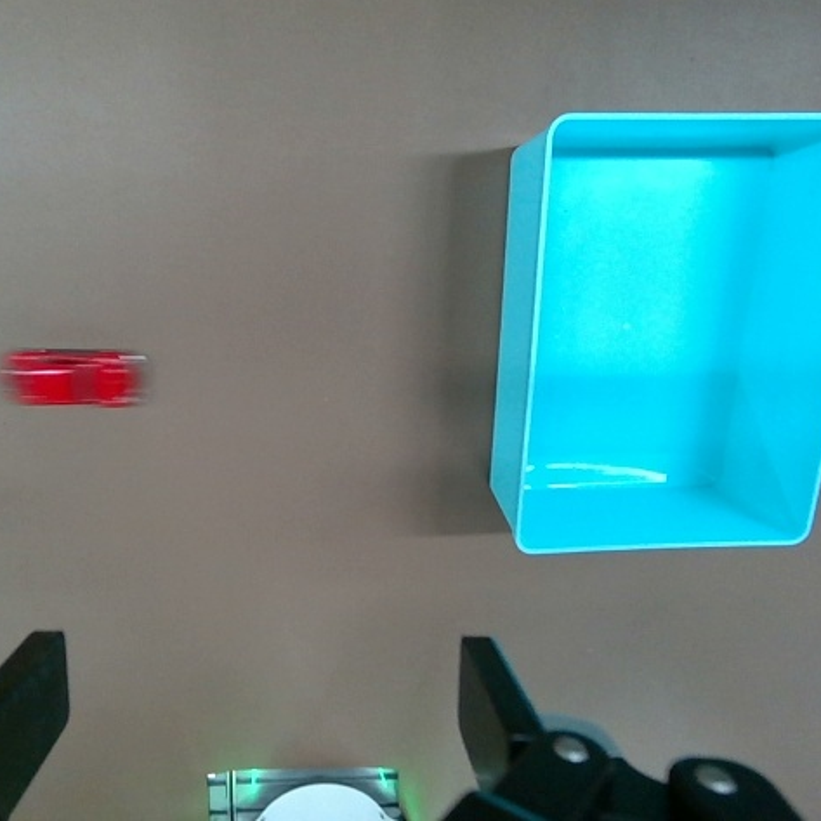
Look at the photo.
What's the real length of the glossy red beetle toy, longest dimension? Use inches. Tell me briefly.
Answer:
Somewhere around 4.4 inches.
Report the point-to-point distance between the glossy red beetle toy located at (40,377) and the blue box located at (684,249). Use inches. Tell me briefly.
Answer:
Looks like 20.8 inches.
How far should the jaws open to grab the glossy red beetle toy? Use inches. Answer in a sentence.
Answer:
That'd be about 1.7 inches.
How far away from the viewer does the blue box sit? Use inches. Answer in a sentence.
Answer:
I'd estimate 21.2 inches.
